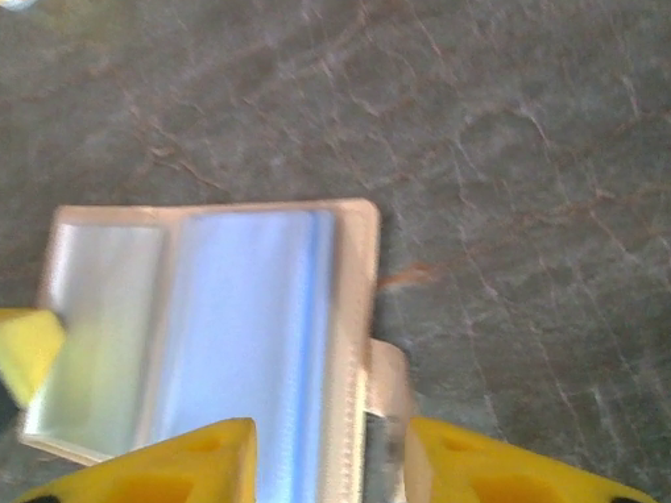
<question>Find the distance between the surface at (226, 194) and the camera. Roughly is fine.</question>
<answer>0.20 meters</answer>
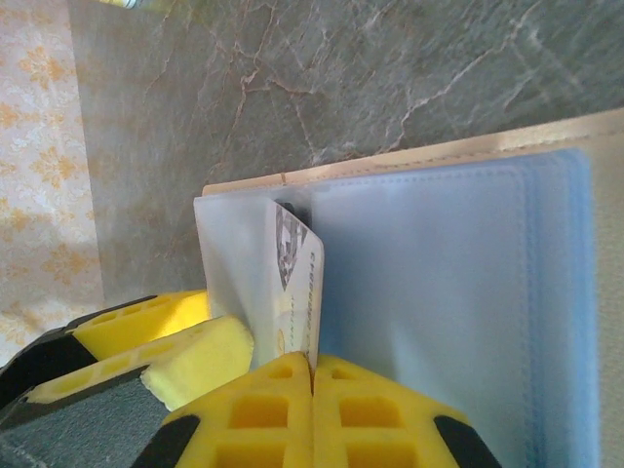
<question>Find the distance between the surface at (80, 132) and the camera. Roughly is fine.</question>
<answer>0.57 meters</answer>
